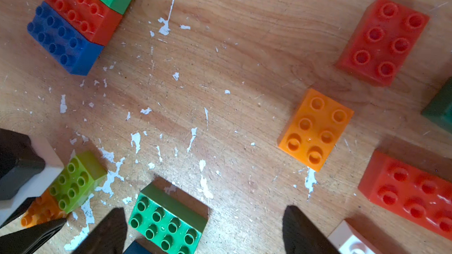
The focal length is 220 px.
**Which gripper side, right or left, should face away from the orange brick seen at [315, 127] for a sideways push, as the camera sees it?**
left

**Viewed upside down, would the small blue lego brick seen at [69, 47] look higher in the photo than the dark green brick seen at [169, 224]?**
no

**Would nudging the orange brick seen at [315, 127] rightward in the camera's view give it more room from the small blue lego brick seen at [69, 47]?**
yes

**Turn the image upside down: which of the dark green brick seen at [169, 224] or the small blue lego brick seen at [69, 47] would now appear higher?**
the dark green brick

